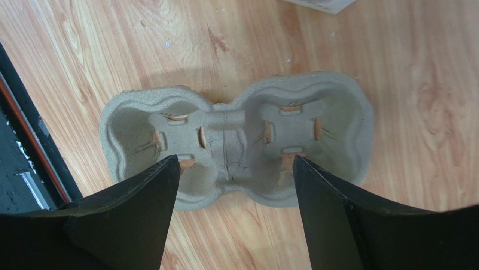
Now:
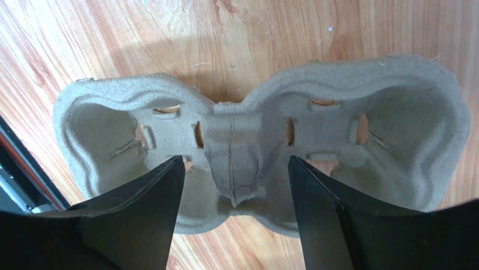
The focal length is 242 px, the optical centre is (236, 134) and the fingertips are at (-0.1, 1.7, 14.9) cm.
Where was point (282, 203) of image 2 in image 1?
[263, 182]
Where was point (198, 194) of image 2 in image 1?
[200, 181]
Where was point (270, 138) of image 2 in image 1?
[252, 131]
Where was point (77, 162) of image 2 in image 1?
[112, 152]
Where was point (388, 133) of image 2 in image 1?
[331, 126]
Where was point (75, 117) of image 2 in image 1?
[115, 118]
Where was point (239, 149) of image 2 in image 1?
[230, 134]
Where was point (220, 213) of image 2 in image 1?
[217, 188]
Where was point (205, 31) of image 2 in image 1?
[207, 63]
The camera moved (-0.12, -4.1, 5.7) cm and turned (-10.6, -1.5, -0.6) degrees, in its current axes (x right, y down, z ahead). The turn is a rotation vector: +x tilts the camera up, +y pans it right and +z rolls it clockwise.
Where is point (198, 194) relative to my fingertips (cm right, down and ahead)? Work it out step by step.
In image 1: (200, 181)
Lens distortion: small
Without the rotation = (200, 181) rotated by (10.6, 1.5, 0.6) degrees = (207, 135)
Shift in y = 135 - 194 = -59 px
Pixels from centre = 135 - 134 = 1 px
Depth = (focal length × move down - pixels from centre × move ahead) / shift = (242 × (-4.1) - 1 × 5.7) / (-59) = (-992.2 - 5.7) / (-59) = -997.9 / (-59) = 16.9 cm
Right of the camera = (x - centre x) × depth / focal length = (198 - 236) × 16.9 / 242 = -2.7 cm
Down from the camera = (y - centre y) × depth / focal length = (194 - 134) × 16.9 / 242 = 4.2 cm
From the fingertips = (right, down, depth) - fingertips = (-2.7, 4.2, 16.9) - (-0.1, 1.7, 14.9) = (-2.6, 2.5, 2.0) cm
Would closing now pinch that exact spot? no
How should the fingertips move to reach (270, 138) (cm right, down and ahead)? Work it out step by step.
In image 1: (252, 131)
Lens distortion: small
Without the rotation = (252, 131) rotated by (10.6, 1.5, 0.6) degrees = (259, 86)
Shift in y = 86 - 138 = -52 px
Pixels from centre = 86 - 134 = -48 px
Depth = (focal length × move down - pixels from centre × move ahead) / shift = (242 × (-4.1) - (-48) × 5.7) / (-52) = (-992.2 - (-273.6)) / (-52) = -718.6 / (-52) = 13.8 cm
Right of the camera = (x - centre x) × depth / focal length = (270 - 236) × 13.8 / 242 = 1.9 cm
Down from the camera = (y - centre y) × depth / focal length = (138 - 134) × 13.8 / 242 = 0.2 cm
From the fingertips = (right, down, depth) - fingertips = (1.9, 0.2, 13.8) - (-0.1, 1.7, 14.9) = (2.0, -1.5, -1.1) cm
Would closing now pinch that exact spot? maybe
